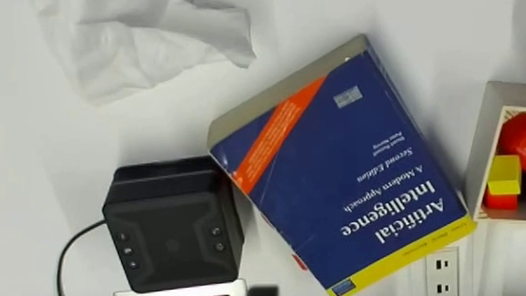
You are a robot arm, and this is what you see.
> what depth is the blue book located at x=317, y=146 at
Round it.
67 cm.
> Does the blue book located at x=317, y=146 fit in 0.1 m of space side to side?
No.
